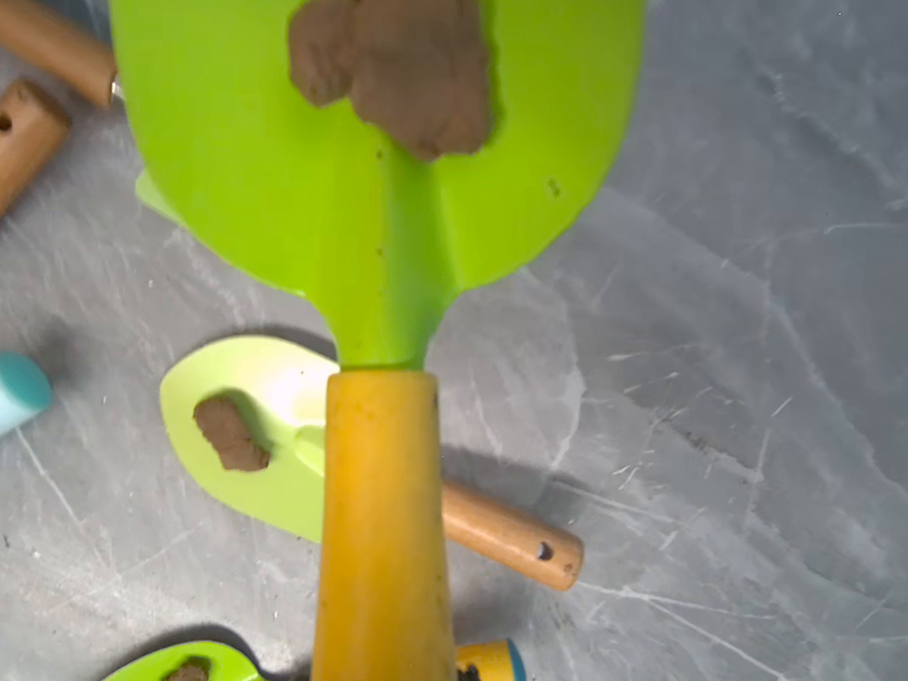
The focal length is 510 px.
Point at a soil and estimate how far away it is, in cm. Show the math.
Location: (220, 421)
Edge pixels: (204, 400), (253, 470)
Size in pixels = sqrt((253 - 204)^2 + (470 - 400)^2) = 85 px
Actual size ≈ 3.5 cm
Distance from the camera = focal length * actual size / size in pixels = 510 * 3.5 / 85 = 21.0 cm
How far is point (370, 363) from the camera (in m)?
0.08
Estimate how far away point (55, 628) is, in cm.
22.6
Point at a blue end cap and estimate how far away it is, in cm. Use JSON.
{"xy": [23, 380], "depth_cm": 19.8}
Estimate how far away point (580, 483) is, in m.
0.24
